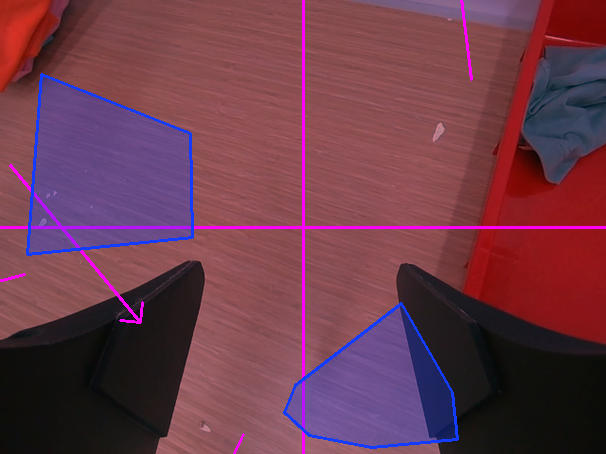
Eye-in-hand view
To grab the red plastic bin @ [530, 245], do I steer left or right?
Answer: My answer: right.
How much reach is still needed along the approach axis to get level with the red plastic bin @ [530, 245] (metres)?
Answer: 0.160 m from the fingertips.
